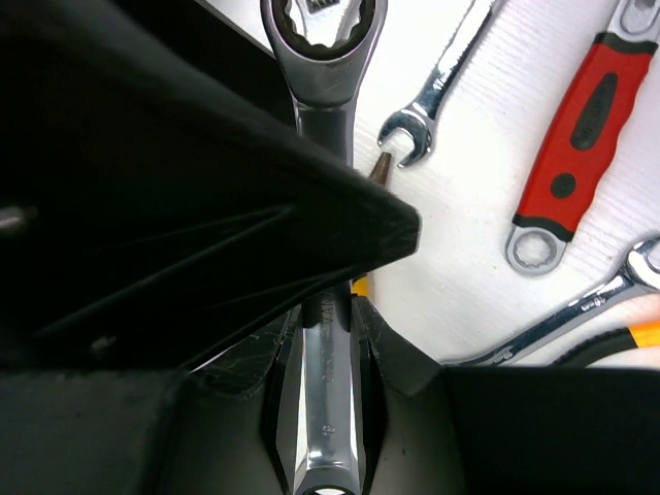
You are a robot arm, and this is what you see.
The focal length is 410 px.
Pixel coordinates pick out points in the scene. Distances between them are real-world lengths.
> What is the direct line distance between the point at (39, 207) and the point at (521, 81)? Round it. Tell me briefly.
Approximately 25 cm.
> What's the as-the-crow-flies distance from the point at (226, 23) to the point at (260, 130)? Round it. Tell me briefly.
7 cm
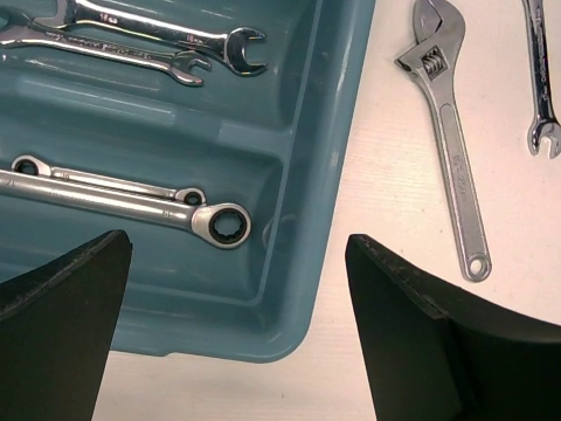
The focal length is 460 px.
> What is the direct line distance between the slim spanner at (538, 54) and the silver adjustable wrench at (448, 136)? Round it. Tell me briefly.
Approximately 12 cm.
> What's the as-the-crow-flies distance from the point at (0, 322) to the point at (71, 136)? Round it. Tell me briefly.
26 cm
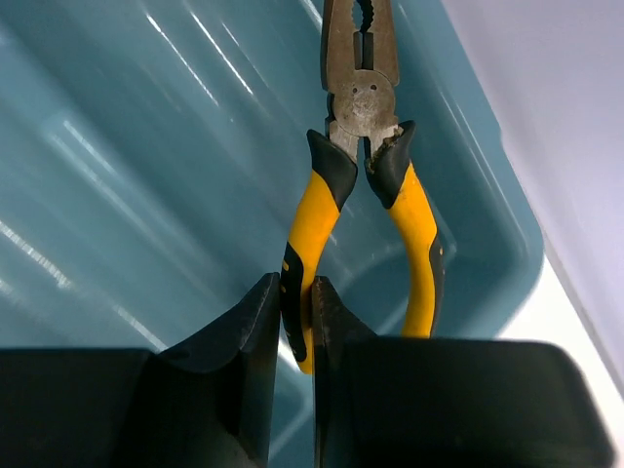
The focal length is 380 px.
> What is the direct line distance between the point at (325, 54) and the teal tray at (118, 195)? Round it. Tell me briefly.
Approximately 13 cm.
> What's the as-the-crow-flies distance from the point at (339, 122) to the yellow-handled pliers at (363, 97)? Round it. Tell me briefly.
1 cm
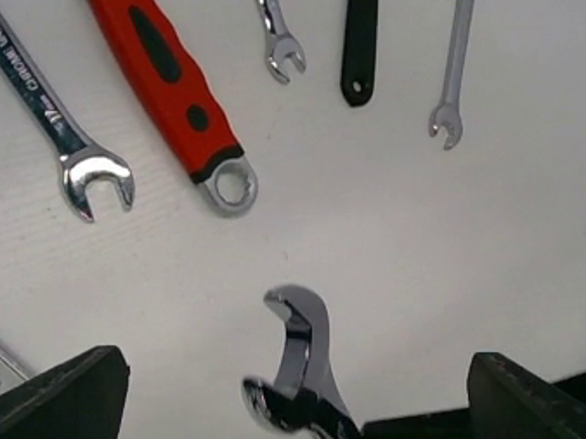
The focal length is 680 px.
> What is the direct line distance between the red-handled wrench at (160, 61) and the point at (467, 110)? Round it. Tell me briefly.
Approximately 24 cm.
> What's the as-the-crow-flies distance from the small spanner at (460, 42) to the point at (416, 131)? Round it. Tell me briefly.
8 cm
